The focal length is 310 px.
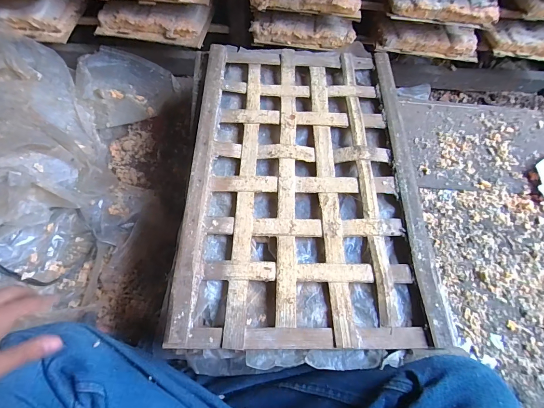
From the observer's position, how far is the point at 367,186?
458 mm

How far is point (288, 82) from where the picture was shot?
0.553 meters

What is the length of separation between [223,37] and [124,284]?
22.69 inches

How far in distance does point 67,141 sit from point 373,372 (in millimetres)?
654

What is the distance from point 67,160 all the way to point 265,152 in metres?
0.382

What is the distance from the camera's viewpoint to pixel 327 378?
369 mm

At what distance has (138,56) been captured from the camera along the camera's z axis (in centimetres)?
72.5

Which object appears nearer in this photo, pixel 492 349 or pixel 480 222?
pixel 492 349

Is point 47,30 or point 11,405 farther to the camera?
point 47,30

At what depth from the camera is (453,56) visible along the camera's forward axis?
0.680 m

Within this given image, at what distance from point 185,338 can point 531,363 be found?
1.899 ft

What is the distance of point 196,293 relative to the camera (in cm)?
37.5

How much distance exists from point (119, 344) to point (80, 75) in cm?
58.7

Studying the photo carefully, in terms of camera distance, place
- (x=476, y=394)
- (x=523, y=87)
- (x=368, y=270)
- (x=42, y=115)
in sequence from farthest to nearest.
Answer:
(x=523, y=87)
(x=42, y=115)
(x=368, y=270)
(x=476, y=394)

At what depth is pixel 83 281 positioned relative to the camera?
21.83 inches

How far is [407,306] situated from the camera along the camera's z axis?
0.394m

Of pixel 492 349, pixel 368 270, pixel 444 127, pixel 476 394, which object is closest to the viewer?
pixel 476 394

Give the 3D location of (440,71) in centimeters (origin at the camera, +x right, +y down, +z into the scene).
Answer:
(43.7, -34.5, 79.4)

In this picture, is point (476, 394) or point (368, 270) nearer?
point (476, 394)

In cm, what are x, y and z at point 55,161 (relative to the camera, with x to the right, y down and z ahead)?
(-40.0, -7.8, 56.4)

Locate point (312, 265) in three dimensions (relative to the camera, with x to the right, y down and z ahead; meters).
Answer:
(0.053, 0.082, 0.404)

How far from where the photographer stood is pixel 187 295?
369mm

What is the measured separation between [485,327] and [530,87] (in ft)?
2.246
